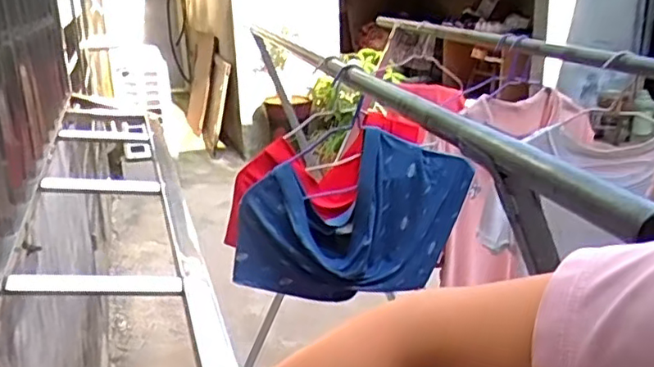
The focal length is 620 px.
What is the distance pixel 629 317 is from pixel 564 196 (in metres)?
0.212

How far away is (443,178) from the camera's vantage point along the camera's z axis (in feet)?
3.487

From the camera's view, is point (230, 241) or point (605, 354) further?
point (230, 241)

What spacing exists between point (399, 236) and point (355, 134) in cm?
18.9

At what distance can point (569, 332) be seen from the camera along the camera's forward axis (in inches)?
10.08

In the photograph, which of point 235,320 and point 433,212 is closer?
point 433,212

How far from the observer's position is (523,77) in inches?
60.47

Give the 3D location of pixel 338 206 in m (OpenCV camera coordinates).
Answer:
(0.021, 0.039, 1.087)

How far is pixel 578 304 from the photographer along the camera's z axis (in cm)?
25.8

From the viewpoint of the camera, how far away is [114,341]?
249.0 centimetres

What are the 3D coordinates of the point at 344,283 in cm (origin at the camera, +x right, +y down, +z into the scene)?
(3.0, 16.8, 104.8)

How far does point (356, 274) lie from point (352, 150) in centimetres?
23.2

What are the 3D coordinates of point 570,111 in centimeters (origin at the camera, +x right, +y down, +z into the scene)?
(55.9, -16.4, 143.2)

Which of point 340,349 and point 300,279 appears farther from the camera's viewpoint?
point 300,279

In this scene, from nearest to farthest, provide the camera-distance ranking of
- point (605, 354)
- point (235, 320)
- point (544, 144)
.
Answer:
point (605, 354) → point (544, 144) → point (235, 320)

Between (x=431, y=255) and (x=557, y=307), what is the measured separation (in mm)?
843

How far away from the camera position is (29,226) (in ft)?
3.330

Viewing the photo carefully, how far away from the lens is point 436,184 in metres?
1.051

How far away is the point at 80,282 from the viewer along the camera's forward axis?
2.601 feet

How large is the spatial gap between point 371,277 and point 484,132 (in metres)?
0.537

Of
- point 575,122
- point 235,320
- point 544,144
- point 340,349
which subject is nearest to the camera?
point 340,349

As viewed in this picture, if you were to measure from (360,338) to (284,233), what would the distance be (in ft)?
2.195

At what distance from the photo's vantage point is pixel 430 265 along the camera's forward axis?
3.650ft
